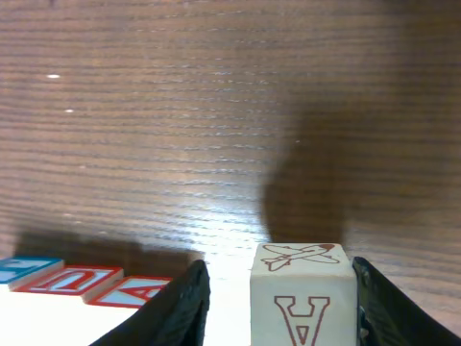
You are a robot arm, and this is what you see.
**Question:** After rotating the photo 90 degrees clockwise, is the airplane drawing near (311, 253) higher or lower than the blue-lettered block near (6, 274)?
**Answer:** lower

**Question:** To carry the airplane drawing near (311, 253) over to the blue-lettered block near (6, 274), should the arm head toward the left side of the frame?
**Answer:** yes

